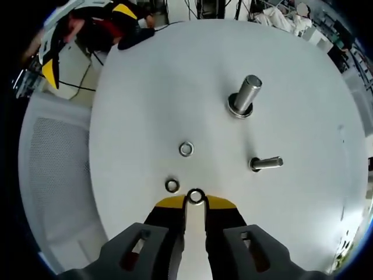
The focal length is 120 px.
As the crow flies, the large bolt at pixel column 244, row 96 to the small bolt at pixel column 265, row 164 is 75 millimetres.
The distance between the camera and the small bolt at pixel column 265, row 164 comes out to 111 millimetres.
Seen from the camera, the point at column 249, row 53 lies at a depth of 194 millimetres.
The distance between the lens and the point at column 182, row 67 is 192 millimetres.
